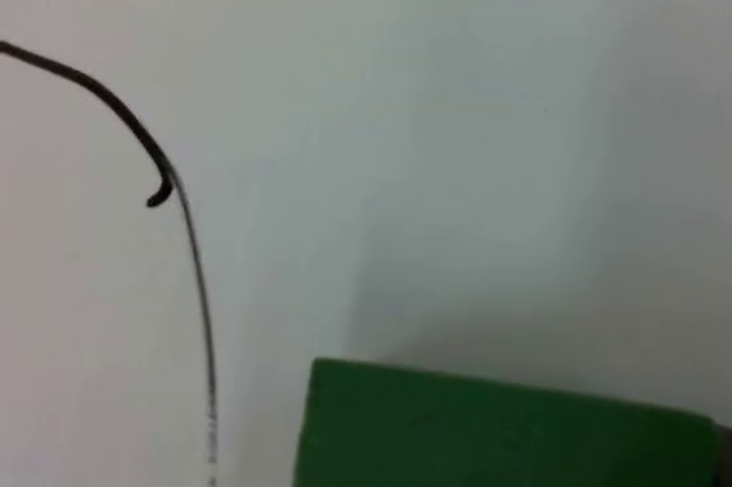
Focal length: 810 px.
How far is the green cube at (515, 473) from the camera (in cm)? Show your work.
Real span ≈ 5.1 cm
Edges: (296, 459), (716, 486)
Apparent span = √((716 − 296)² + (486 − 459)²) = 421 px
Distance from the camera = focal length × real span / apparent span = 810 × 5.1 / 421 = 9.8 cm
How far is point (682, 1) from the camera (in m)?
0.165
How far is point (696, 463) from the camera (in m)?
0.099
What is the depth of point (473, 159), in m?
0.162
